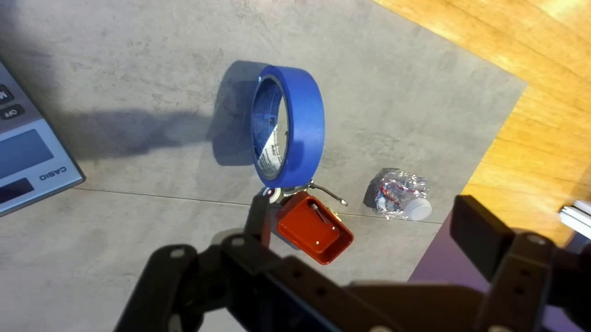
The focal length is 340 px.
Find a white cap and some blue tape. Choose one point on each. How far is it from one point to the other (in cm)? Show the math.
White cap: at (419, 209), depth ≈ 37.5 cm
Blue tape: at (286, 169), depth ≈ 24.0 cm
Offset across the image ≈ 14.9 cm
Depth offset = 37.5 − 24.0 = 13.5 cm
Total distance = √(offset across the image² + depth offset²) = √(14.9² + 13.5²) = 20.1 cm
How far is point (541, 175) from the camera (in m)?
2.010
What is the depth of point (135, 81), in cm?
25.7
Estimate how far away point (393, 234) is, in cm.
47.4
